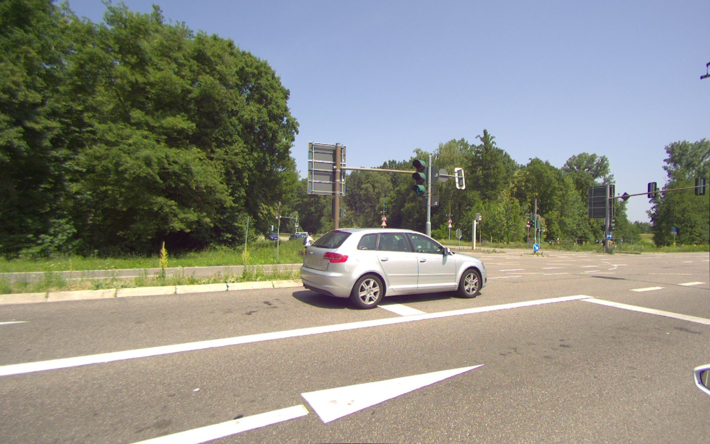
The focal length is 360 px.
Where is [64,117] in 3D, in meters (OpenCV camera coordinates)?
(-17.00, -5.97, 21.14)

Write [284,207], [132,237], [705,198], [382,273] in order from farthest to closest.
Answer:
[705,198] > [284,207] > [132,237] > [382,273]

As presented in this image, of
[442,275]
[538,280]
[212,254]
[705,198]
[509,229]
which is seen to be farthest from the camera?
[705,198]

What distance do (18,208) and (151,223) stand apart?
21.4ft

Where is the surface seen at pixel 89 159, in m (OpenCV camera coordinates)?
(-13.43, -3.12, 18.20)

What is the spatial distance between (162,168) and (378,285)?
16912mm

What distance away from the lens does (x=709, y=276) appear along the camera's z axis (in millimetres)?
12269

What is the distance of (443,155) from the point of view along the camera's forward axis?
79377 millimetres

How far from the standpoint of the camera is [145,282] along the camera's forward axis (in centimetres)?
746

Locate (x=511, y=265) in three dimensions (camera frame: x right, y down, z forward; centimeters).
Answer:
(665, 171, 1572)

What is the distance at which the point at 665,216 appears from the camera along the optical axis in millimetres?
77024

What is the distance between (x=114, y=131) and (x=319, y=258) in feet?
59.8

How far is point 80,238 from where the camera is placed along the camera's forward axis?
20651 mm

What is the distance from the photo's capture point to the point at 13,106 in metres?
17.0

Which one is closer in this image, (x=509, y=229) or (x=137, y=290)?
(x=137, y=290)

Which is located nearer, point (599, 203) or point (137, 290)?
point (137, 290)

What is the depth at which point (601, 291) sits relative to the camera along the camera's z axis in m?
8.75

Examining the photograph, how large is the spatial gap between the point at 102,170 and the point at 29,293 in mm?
18812

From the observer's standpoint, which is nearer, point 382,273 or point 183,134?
point 382,273

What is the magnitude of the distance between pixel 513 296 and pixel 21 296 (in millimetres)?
9153

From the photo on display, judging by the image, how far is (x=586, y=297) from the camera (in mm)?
7884

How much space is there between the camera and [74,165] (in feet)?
72.0

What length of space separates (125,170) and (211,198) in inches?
218
